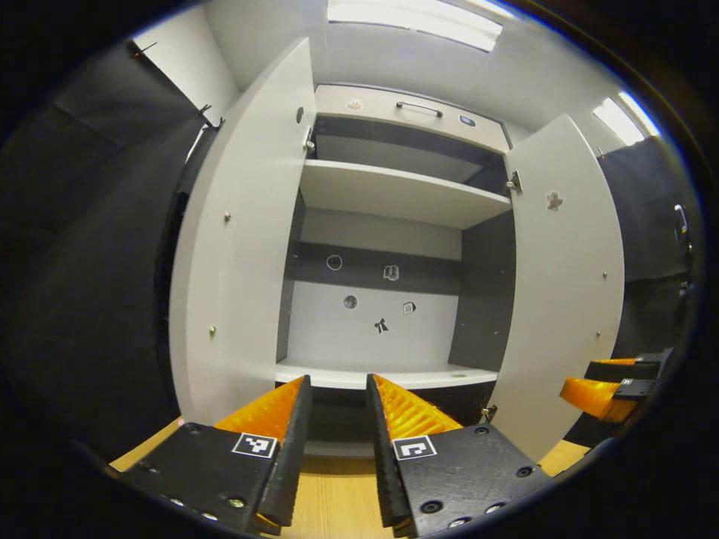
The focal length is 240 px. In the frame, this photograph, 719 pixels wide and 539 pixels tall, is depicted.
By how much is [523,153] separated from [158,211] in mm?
1038

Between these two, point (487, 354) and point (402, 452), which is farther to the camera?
point (487, 354)

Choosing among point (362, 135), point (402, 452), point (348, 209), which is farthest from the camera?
point (348, 209)

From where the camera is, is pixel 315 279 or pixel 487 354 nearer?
pixel 487 354

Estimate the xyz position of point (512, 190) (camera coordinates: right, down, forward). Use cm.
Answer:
(33.0, -19.3, 41.3)

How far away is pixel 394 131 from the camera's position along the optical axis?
1.400 feet

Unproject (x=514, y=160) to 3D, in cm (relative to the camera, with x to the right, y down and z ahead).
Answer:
(34.4, -27.2, 39.3)

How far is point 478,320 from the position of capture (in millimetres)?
527

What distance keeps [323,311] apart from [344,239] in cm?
22.1

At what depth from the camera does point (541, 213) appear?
0.33 meters

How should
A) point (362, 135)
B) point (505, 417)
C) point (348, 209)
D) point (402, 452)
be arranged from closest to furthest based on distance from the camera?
point (402, 452) < point (505, 417) < point (362, 135) < point (348, 209)

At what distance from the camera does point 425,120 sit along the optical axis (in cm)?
40.0

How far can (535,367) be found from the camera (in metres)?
0.30

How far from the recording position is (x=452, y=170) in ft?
1.82

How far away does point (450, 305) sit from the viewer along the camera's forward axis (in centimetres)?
65.1

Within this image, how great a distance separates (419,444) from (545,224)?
43.5 centimetres

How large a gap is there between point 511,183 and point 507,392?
48.1cm

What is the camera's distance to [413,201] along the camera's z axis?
493 mm

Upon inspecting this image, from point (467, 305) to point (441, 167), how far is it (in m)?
0.42

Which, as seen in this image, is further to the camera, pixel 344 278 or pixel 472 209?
pixel 344 278

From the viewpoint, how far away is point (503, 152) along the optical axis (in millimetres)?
421

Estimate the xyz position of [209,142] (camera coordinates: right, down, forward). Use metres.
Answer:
(-0.619, -0.611, 0.723)

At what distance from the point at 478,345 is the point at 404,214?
414mm
